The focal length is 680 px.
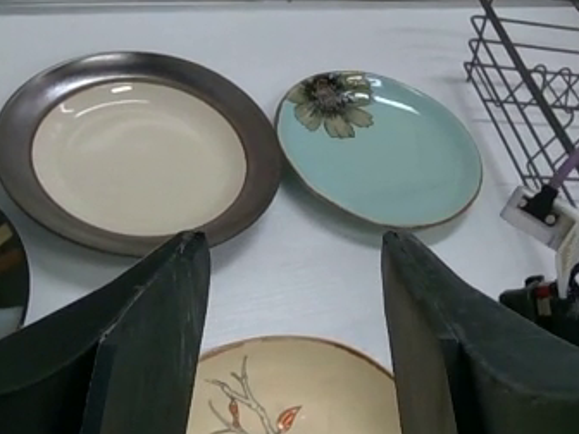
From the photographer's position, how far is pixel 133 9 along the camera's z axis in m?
0.691

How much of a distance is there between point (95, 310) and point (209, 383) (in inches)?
13.94

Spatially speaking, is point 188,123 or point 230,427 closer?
point 230,427

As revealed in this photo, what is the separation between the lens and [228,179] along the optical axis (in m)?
0.559

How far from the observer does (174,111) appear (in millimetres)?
592

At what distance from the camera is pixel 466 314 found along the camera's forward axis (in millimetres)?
94

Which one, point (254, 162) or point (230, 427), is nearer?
point (230, 427)

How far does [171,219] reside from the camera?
522mm

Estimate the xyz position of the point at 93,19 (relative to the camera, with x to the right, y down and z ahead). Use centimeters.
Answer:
(-19.4, -19.6, 66.4)

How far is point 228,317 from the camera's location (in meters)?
0.488

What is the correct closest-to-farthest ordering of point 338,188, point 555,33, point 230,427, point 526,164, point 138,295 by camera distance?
point 138,295
point 230,427
point 338,188
point 526,164
point 555,33

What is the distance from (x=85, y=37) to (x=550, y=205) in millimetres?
461

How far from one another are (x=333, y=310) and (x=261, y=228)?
9.0 cm

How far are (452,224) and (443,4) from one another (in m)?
0.403

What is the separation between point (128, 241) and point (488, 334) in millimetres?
424

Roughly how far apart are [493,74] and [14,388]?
0.786 meters

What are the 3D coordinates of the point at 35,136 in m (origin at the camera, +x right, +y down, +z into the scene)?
(-0.197, -0.063, 0.527)

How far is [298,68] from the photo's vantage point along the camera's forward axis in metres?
0.694

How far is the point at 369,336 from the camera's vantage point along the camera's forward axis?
0.507 m

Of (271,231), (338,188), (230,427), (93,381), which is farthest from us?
(338,188)

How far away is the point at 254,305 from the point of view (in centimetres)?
49.9

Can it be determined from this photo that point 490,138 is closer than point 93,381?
No

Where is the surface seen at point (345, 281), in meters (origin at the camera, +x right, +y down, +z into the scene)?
(0.044, 0.050, 0.534)
